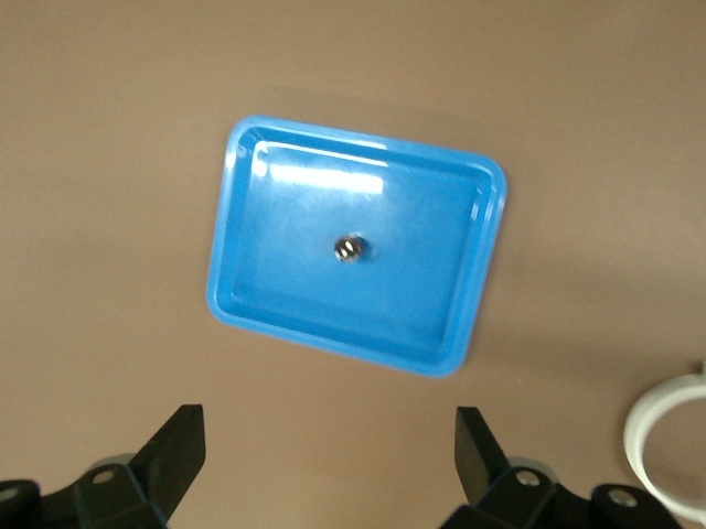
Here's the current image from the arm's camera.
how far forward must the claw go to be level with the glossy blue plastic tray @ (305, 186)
38.6 cm
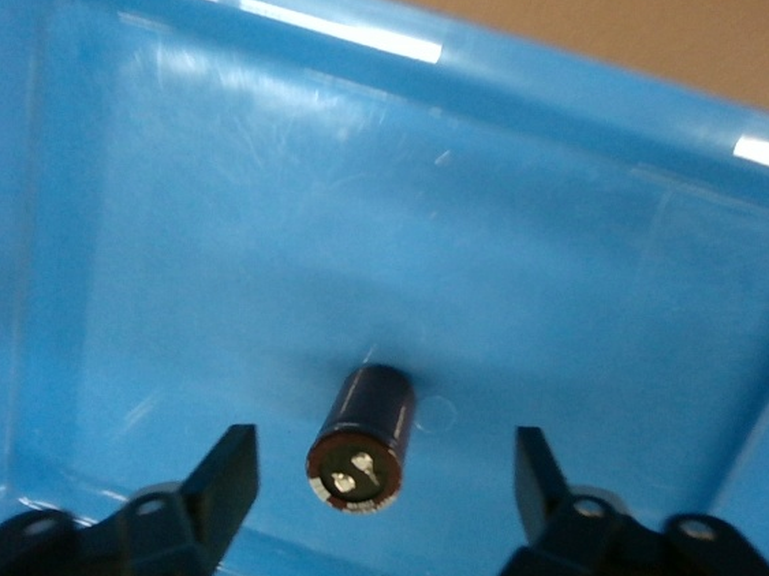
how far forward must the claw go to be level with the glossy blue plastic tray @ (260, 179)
3.0 cm
